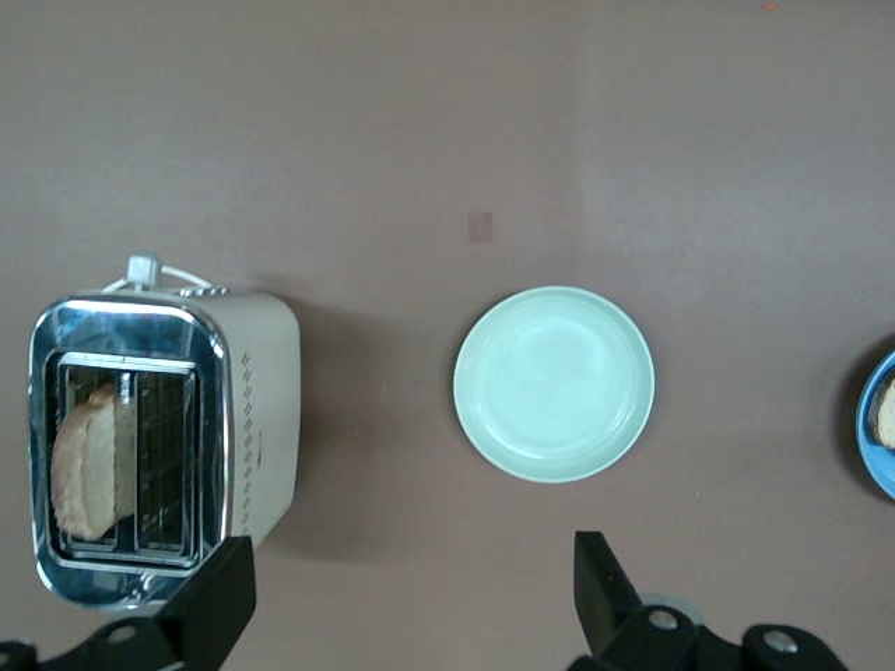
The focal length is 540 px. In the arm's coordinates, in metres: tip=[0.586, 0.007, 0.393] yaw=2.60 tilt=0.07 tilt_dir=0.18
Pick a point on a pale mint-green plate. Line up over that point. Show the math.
Pale mint-green plate: at (554, 378)
Going straight down, the gripper lands at: (462, 352)
Error right in the picture: about 0.093 m
Error up in the picture: about -0.029 m
Picture right, in the arm's axes = (cos(yaw), sin(yaw)) = (cos(2.60), sin(2.60)) = (-0.857, 0.516)
Picture up, in the arm's axes = (-sin(yaw), cos(yaw)) = (-0.516, -0.857)
Move = error right * picture right + error up * picture up = 0.093 * (-0.857, 0.516) + (-0.029) * (-0.516, -0.857) = (-0.065, 0.073) m
New position = tip + move = (0.586, 0.007) + (-0.065, 0.073) = (0.521, 0.080) m
Length of the move = sqrt((-0.065)^2 + 0.073^2) = 0.098 m
Lined up already (within 0.02 m)? 0.098 >= 0.02, so no
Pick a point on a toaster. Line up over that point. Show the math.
Toaster: at (165, 467)
Going straight down, the gripper lands at: (462, 352)
Error right in the picture: about -0.235 m
Error up in the picture: about -0.070 m
Picture right, in the arm's axes = (cos(yaw), sin(yaw)) = (cos(2.60), sin(2.60)) = (-0.857, 0.516)
Picture up, in the arm's axes = (-sin(yaw), cos(yaw)) = (-0.516, -0.857)
Move = error right * picture right + error up * picture up = -0.235 * (-0.857, 0.516) + (-0.070) * (-0.516, -0.857) = (0.238, -0.061) m
New position = tip + move = (0.586, 0.007) + (0.238, -0.061) = (0.824, -0.054) m
Length of the move = sqrt(0.238^2 + (-0.061)^2) = 0.246 m
Lined up already (within 0.02 m)? 0.246 >= 0.02, so no
